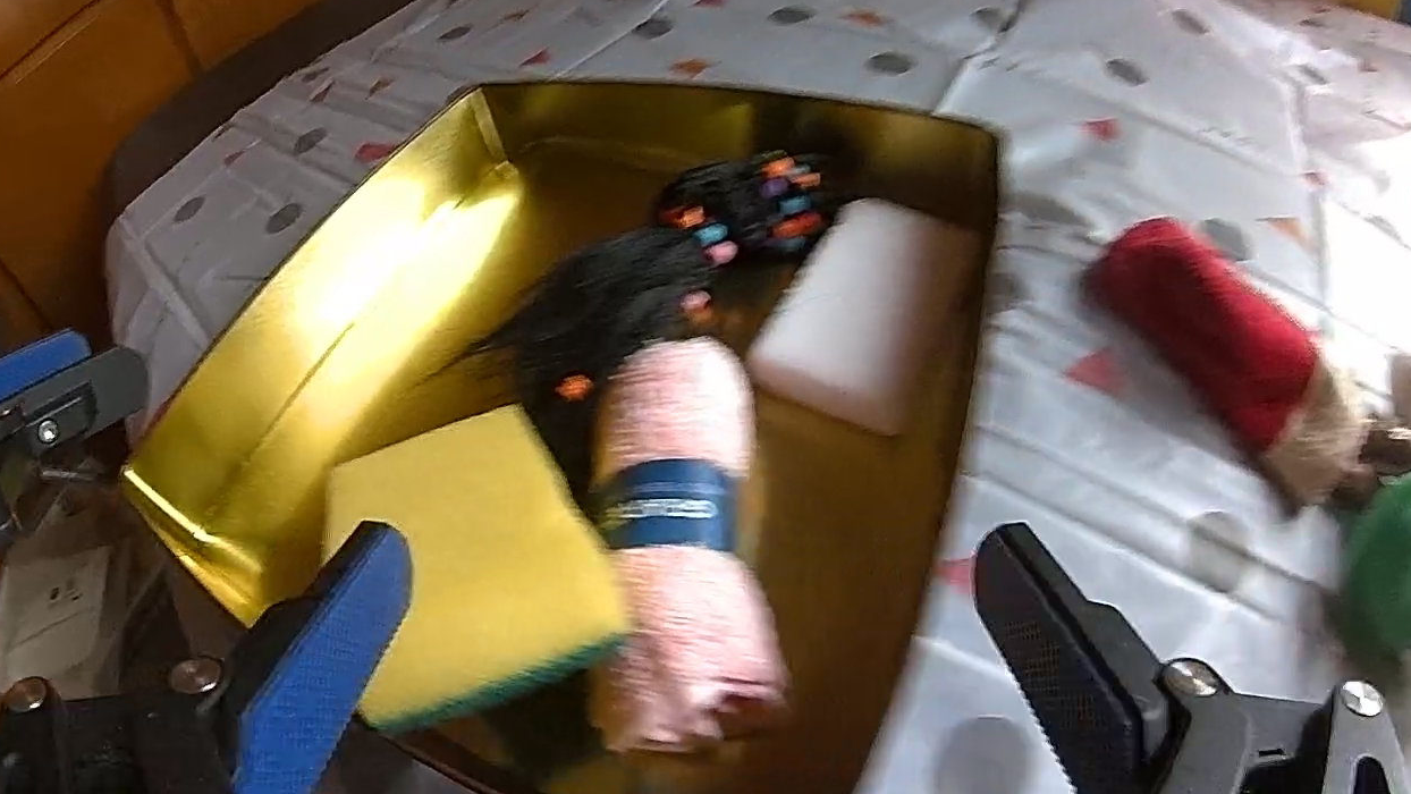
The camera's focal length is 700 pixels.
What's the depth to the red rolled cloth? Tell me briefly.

It's about 8 inches away.

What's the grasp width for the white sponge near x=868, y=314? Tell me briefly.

My estimate is 2 inches.

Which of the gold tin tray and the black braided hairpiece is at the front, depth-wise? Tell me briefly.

Closer: the black braided hairpiece

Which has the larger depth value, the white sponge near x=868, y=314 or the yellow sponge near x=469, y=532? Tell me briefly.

the white sponge

